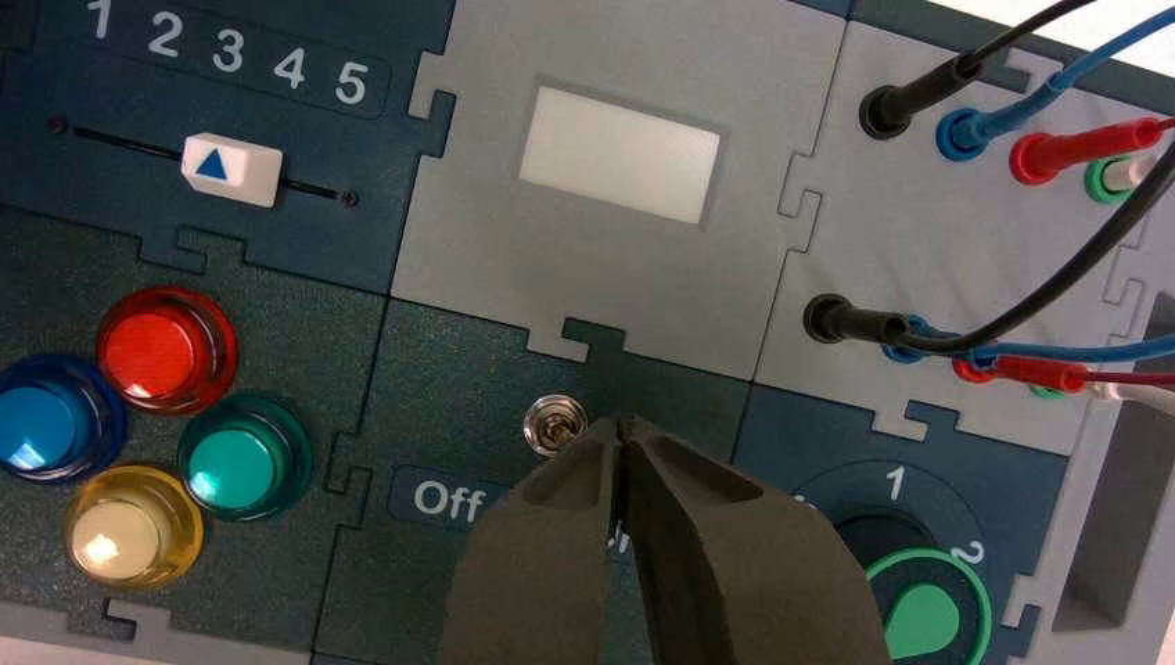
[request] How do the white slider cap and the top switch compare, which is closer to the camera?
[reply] the white slider cap
